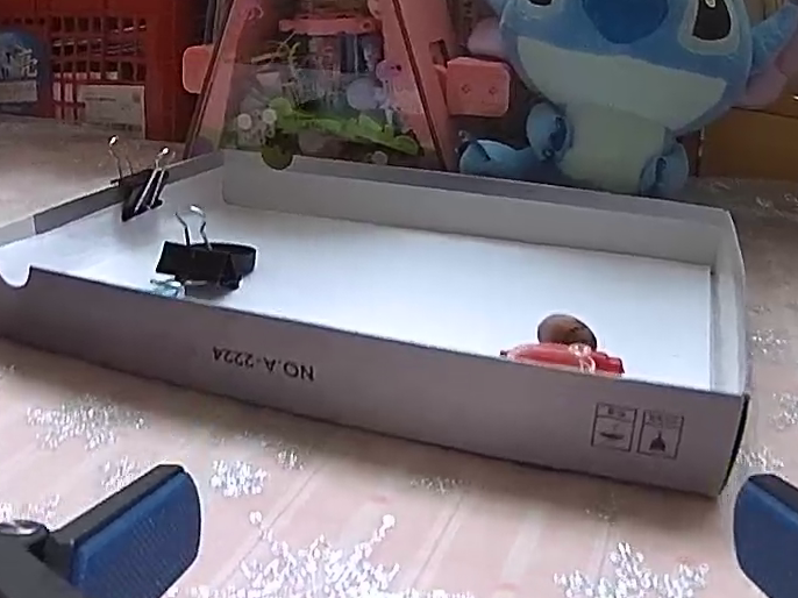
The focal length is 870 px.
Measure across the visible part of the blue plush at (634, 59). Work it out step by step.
Actual size: about 20.4 cm
Endpoints: (473, 39), (787, 78)
Size in the image = sqrt((787 - 473)^2 + (78 - 39)^2) = 316 px
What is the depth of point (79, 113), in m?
0.664
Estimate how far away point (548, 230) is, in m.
0.476
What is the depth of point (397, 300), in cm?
38.8
